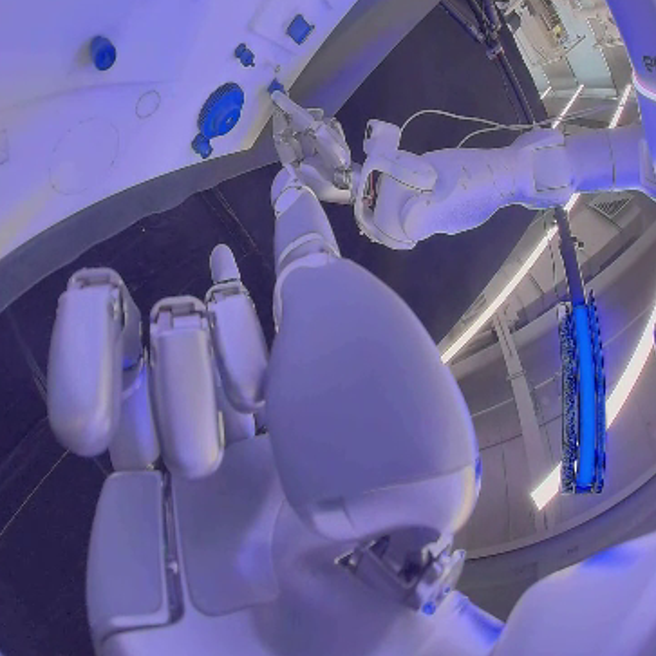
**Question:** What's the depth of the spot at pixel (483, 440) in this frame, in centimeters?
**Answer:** Estimated at 239.8 cm.

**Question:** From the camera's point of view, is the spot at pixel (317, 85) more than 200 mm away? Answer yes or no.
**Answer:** yes

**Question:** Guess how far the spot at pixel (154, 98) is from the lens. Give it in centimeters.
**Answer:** Maybe 12.6 cm.

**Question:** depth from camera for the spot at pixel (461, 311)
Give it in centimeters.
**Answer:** Around 127.3 cm.

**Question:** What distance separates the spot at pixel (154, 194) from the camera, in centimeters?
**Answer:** Looks like 23.6 cm.

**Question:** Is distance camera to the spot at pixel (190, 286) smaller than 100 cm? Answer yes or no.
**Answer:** yes

